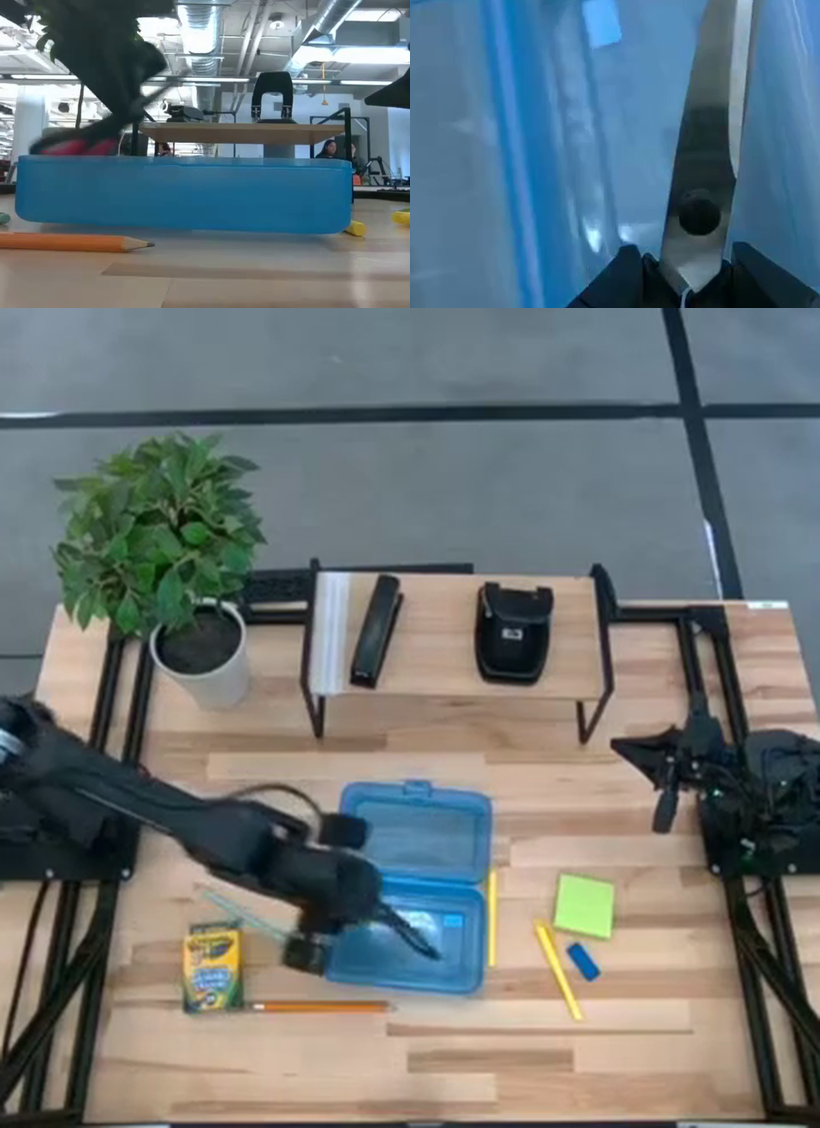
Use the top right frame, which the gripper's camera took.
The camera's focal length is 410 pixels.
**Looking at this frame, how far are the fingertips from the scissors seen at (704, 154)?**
approximately 1.4 in

